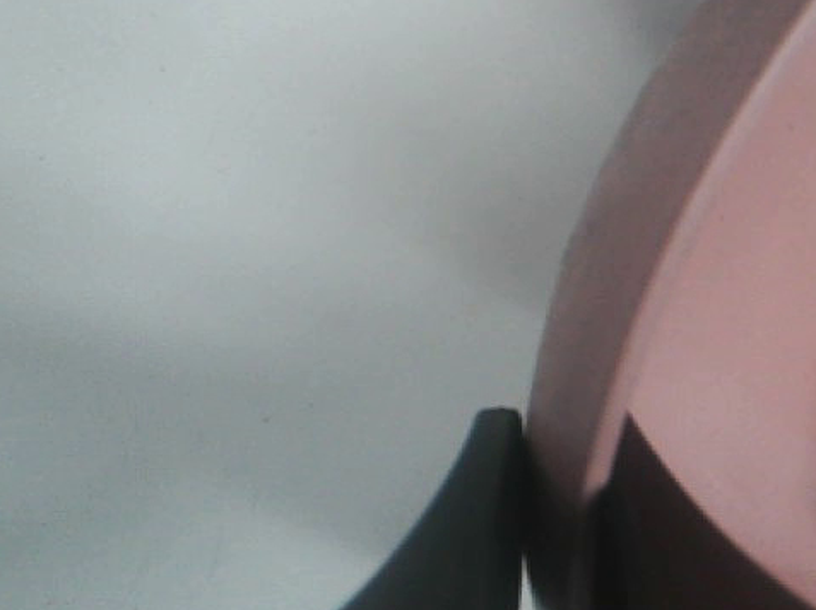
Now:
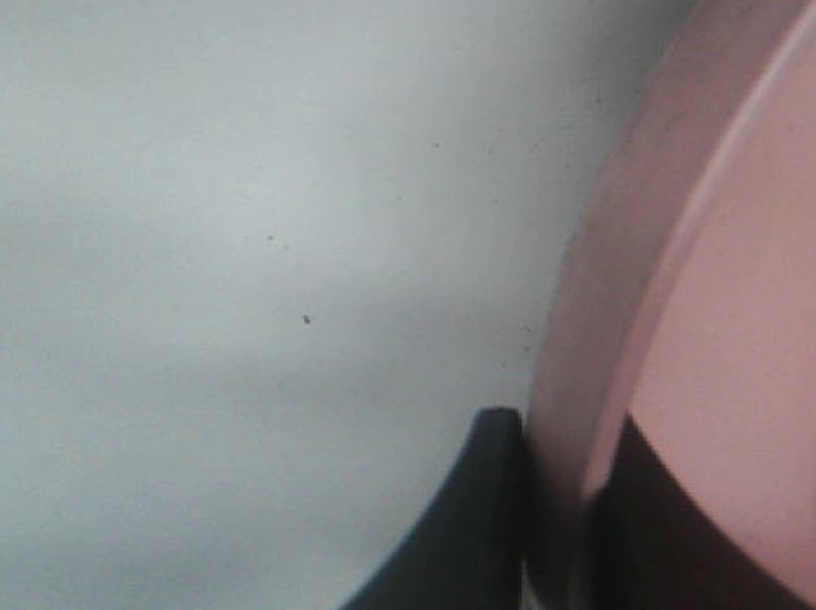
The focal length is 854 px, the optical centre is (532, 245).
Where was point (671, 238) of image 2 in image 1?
moved
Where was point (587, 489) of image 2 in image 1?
on the gripper
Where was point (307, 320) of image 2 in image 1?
hidden
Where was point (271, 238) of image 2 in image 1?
hidden
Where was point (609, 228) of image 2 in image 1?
moved
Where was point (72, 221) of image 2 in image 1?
[597, 68]
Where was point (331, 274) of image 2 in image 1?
hidden
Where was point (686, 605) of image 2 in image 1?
on the gripper
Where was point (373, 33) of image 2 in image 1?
out of view
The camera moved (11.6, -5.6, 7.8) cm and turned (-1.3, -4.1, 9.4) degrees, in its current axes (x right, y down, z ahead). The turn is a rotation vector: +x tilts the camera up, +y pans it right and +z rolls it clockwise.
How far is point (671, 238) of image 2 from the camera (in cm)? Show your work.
In image 1: it moved, so can't triangulate
Estimated depth ~ 8.1 cm
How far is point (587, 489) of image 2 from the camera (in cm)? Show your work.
In image 1: it moves with the camera, so can't triangulate
Estimated depth ~ 9.2 cm
